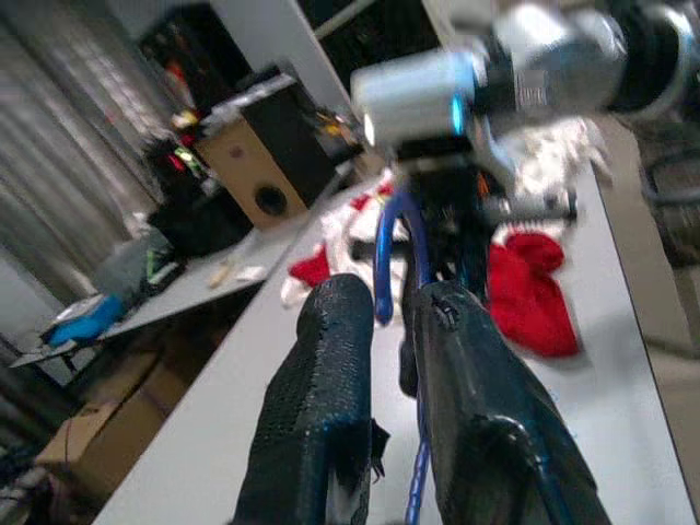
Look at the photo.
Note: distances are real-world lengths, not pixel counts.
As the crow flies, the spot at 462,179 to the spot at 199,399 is 25.7 inches.
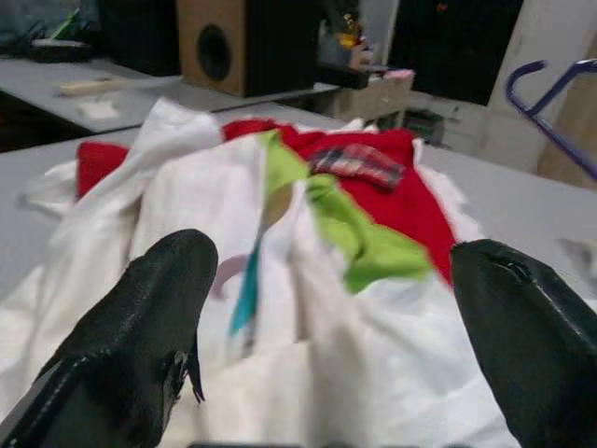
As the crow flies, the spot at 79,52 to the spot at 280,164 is 39.7 inches.
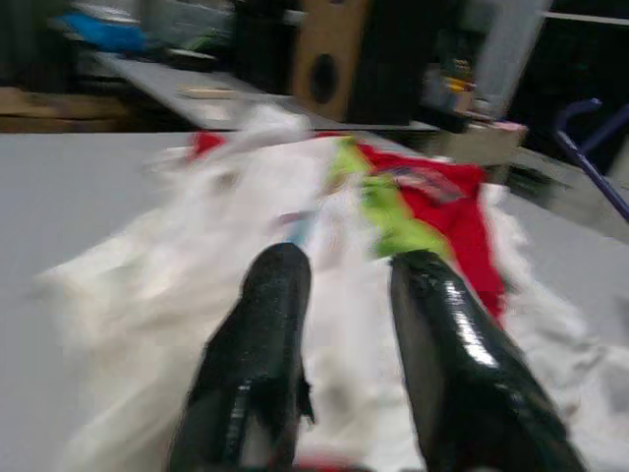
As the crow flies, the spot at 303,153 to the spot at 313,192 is 2.2 inches.
